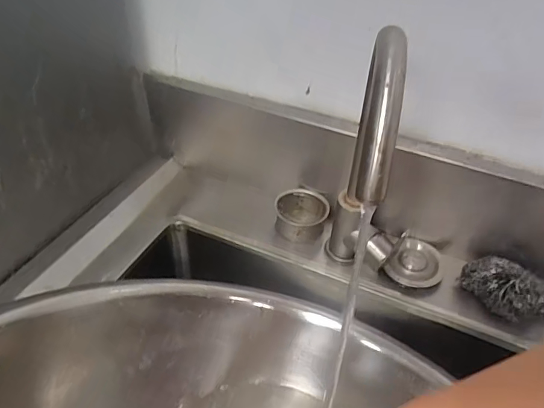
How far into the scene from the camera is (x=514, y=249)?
59.7 cm

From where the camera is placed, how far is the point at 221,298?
0.626 meters

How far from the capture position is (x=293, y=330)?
2.079 feet

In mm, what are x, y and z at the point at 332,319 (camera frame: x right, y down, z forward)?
(83, 158, 628)

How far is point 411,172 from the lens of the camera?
0.574m

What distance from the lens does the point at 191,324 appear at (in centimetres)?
62.4

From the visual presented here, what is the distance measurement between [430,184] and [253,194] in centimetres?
26.5

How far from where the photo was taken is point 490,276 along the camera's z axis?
0.560m

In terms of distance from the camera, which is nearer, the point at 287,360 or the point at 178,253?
the point at 287,360

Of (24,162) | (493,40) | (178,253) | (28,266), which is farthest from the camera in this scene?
(178,253)

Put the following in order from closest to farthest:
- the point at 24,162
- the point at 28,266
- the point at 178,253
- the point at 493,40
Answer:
the point at 493,40
the point at 24,162
the point at 28,266
the point at 178,253

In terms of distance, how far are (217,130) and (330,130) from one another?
17.6 cm

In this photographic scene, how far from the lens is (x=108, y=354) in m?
0.563

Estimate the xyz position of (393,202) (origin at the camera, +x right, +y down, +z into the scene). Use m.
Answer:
(0.165, -0.002, 0.622)

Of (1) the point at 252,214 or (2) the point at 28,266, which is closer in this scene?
(2) the point at 28,266

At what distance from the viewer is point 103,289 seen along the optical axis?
0.557m

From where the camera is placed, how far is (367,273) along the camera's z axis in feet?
1.945

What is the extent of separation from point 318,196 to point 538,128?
294mm

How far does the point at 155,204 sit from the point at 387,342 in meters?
0.398

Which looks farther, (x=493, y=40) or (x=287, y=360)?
(x=287, y=360)

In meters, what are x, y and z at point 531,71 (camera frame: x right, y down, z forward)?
(0.265, -0.135, 0.461)

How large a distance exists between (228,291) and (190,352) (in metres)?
0.095

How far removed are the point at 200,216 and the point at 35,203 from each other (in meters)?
0.236
